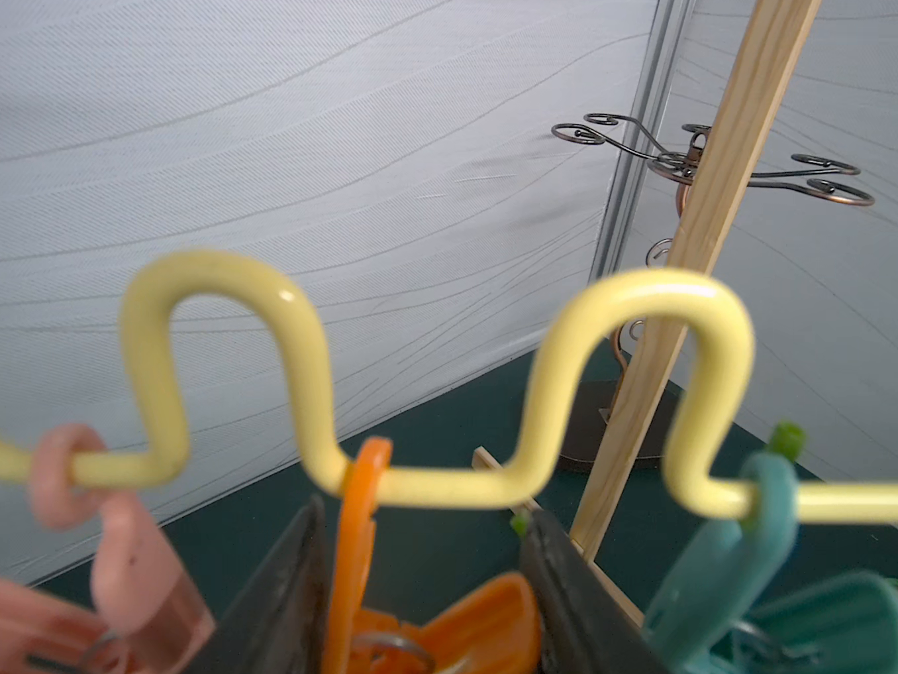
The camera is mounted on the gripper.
Query: State which side of the image the pink plastic clothespin at [149, 602] should be moved toward to align with the gripper.
Result: right
Query: The orange clothespin at [475, 649] doesn't move. Which way, right or left, does the pink plastic clothespin at [149, 602] need to travel in the image to reach it?
Result: right
